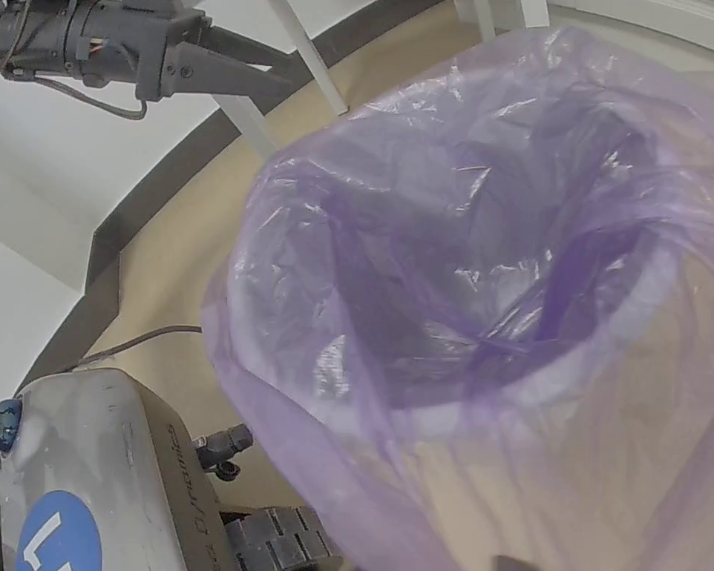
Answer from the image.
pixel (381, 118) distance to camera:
251 millimeters
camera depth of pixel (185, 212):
941 millimeters
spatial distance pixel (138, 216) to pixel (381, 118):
1001 millimeters
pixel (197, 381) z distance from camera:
577 millimeters
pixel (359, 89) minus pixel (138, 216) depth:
-166 millimeters
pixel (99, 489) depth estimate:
172 millimeters
